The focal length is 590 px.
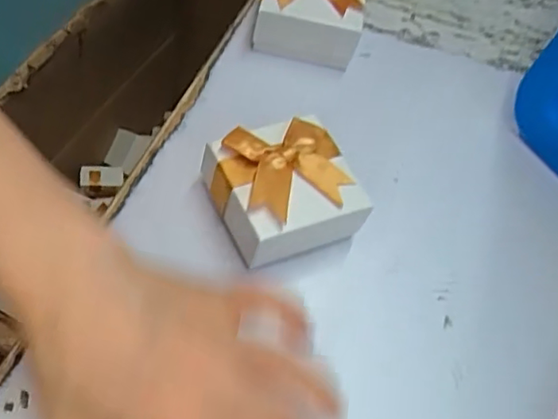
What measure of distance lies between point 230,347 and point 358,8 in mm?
269

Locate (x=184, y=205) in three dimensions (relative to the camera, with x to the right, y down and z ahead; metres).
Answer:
(-0.058, -0.002, 0.352)

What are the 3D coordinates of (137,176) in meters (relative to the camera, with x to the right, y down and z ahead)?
(-0.086, -0.020, 0.353)

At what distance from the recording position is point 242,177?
0.322 m

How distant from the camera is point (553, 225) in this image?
391mm

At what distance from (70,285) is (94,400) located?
4.5 centimetres

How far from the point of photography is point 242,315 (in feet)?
0.798

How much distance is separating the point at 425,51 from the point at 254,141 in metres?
0.199

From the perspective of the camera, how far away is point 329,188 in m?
0.328

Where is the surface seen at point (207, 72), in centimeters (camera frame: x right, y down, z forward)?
(-5.1, -9.3, 41.1)

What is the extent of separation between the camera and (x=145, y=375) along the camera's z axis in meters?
0.218

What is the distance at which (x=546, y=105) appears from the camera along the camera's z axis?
1.372 ft

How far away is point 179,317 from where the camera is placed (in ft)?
0.765

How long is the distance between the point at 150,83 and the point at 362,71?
664 millimetres

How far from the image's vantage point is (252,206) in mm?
310

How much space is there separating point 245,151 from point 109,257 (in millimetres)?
115

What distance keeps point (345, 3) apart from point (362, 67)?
0.050 metres

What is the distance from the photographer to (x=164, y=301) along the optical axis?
0.235 m
